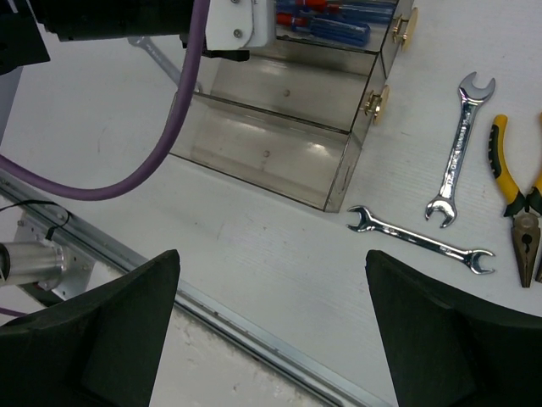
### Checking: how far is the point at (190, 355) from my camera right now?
About 43.4 centimetres.

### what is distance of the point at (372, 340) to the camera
Its depth is about 35.3 centimetres.

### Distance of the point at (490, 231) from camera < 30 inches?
yes

